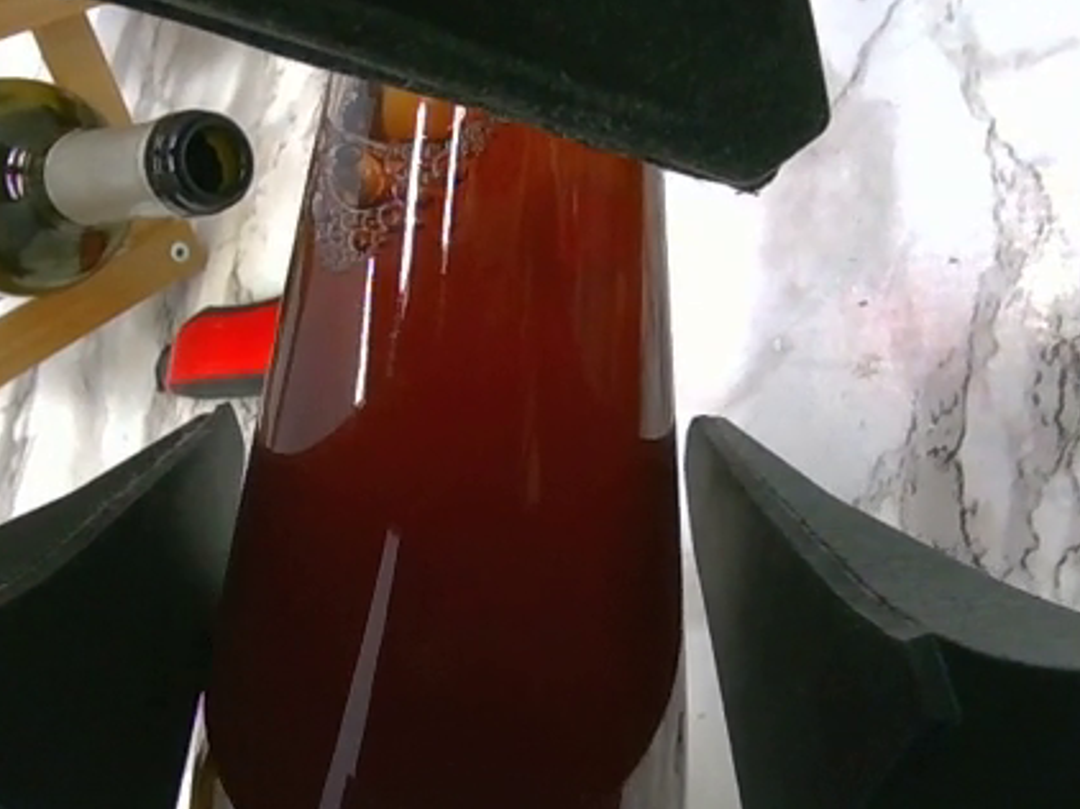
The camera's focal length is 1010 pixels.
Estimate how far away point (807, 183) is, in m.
0.251
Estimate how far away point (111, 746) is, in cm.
9.8
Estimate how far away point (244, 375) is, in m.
0.342
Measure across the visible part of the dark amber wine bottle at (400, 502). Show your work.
True span: about 5.2 cm
Endpoints: (244, 496), (676, 513)
Span in pixels = sqrt((676 - 244)^2 + (513 - 496)^2) = 432 px
